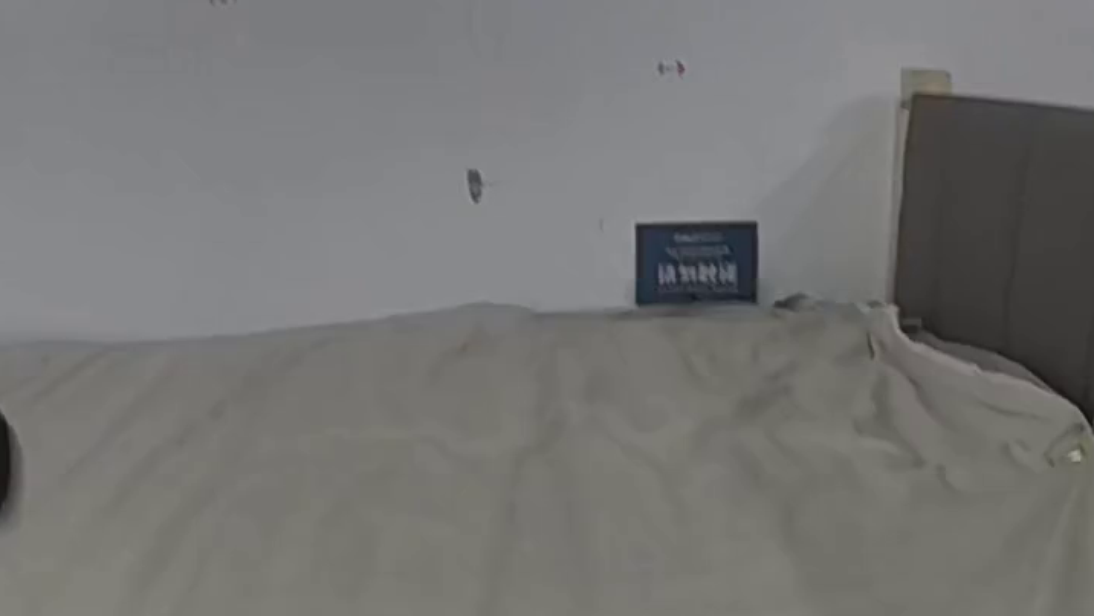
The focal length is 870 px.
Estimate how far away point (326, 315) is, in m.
1.20
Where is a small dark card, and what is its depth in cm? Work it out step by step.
Pixel: (682, 257)
Edges: (637, 264), (756, 262)
Size in the image = √((756 − 637)² + (264 − 262)²) = 119 px
Physical size ≈ 17.3 cm
Distance from the camera = focal length × physical size ÷ size in the image = 870 × 17.3 ÷ 119 = 126.5 cm
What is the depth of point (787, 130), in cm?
115.9
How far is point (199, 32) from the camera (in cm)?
106.0
